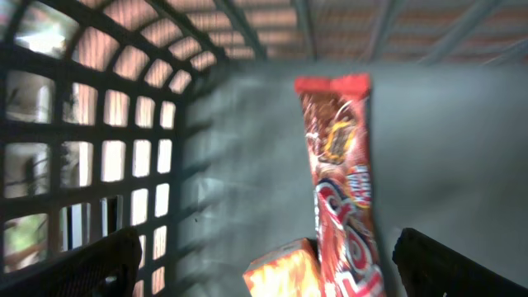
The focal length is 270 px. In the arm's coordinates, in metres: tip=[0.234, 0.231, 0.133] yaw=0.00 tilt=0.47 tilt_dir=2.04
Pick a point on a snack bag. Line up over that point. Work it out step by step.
Snack bag: at (334, 98)
Going straight down, the gripper lands at: (297, 186)
Error right in the image: about 0.026 m
Error up in the image: about 0.065 m
Image right, in the arm's axes = (cos(yaw), sin(yaw)) = (cos(0.00), sin(0.00)) = (1.000, 0.000)
Image up, in the arm's axes = (-sin(yaw), cos(yaw)) = (0.000, 1.000)
Move = error right * image right + error up * image up = 0.026 * (1.000, 0.000) + 0.065 * (0.000, 1.000) = (0.026, 0.065) m
Target = tip + move = (0.234, 0.231) + (0.026, 0.065) = (0.260, 0.296) m
Length of the move = sqrt(0.026^2 + 0.065^2) = 0.070 m
Lined up already (within 0.02 m)? 0.070 >= 0.02, so no
